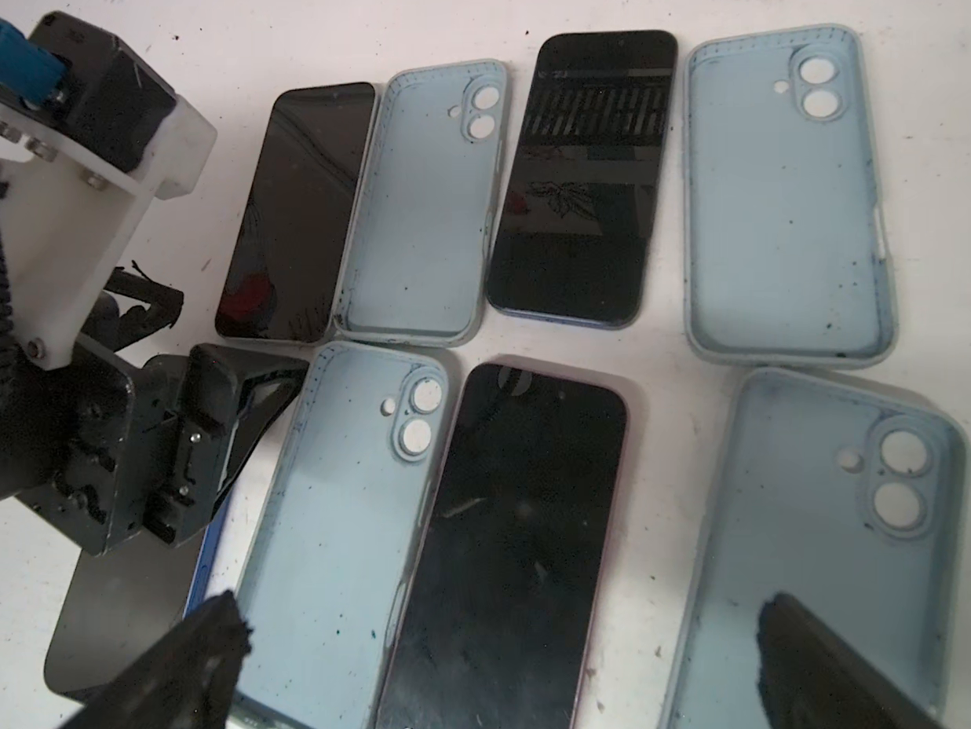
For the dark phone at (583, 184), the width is 7.1 cm.
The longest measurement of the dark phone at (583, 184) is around 14.8 cm.
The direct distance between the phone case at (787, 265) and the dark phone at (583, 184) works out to 9.5 cm.
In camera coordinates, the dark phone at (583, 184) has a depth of 25.3 cm.
